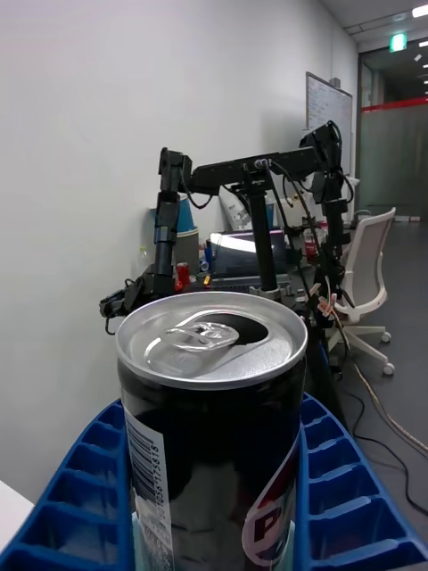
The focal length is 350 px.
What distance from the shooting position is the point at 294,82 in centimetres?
337.1

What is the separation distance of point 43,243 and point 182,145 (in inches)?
41.61

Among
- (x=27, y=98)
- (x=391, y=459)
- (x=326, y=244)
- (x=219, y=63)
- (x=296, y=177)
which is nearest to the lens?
(x=296, y=177)

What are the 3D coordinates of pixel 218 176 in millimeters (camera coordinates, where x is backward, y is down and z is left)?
(-597, -191, -13)

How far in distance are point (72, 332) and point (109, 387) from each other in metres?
0.37

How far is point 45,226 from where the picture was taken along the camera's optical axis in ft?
4.41

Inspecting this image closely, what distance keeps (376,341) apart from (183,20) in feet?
7.61

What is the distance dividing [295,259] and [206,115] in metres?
1.12

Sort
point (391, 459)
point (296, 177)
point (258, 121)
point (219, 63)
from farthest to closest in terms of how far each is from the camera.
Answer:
point (258, 121) → point (219, 63) → point (391, 459) → point (296, 177)

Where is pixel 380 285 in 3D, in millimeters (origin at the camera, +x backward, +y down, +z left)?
(-2198, -21, -1072)

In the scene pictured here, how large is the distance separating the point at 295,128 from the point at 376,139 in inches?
139.58

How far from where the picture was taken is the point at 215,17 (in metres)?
2.19

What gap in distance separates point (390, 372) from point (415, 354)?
306 millimetres

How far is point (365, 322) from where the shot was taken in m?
2.69

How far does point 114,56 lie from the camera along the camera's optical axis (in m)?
1.57

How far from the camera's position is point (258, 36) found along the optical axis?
269.5 centimetres

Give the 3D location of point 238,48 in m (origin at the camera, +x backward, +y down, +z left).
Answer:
(-2.464, -1.706, -0.201)

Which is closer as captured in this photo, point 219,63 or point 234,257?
point 234,257

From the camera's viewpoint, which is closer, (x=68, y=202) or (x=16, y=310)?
(x=16, y=310)

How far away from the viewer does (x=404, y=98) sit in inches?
236.96

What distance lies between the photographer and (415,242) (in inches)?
187.17

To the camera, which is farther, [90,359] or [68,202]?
[90,359]

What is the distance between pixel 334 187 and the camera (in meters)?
0.66
